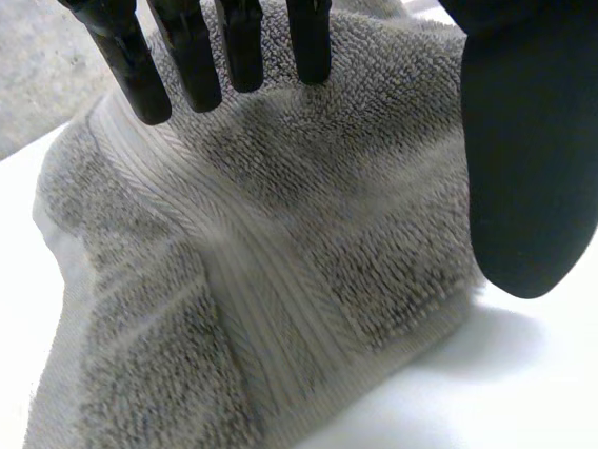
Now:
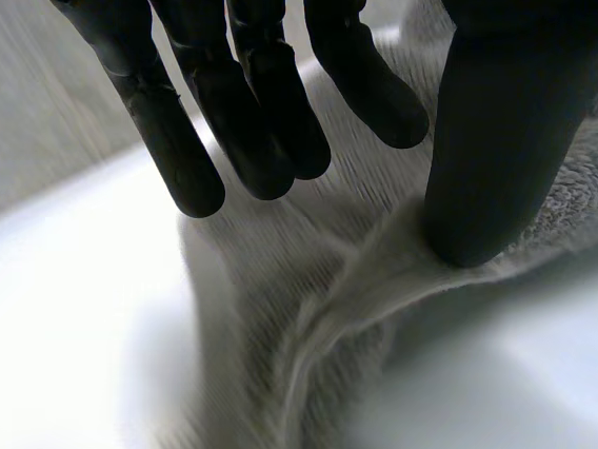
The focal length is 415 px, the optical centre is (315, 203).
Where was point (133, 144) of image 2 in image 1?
[22, 145]
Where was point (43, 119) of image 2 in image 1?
out of view
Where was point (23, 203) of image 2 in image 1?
out of view
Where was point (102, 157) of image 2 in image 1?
out of view
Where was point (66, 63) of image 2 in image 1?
out of view
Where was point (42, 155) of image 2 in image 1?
out of view
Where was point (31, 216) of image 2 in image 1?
out of view
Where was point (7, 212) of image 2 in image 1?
out of view
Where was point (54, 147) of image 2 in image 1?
out of view
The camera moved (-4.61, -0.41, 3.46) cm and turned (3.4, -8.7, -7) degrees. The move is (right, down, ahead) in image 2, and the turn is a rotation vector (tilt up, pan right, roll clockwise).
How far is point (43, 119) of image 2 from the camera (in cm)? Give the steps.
In image 1: out of view, so can't triangulate
Depth by eye ~ 60.2 cm
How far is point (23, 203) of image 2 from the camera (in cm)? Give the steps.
In image 1: out of view, so can't triangulate
Depth by eye ~ 59.4 cm
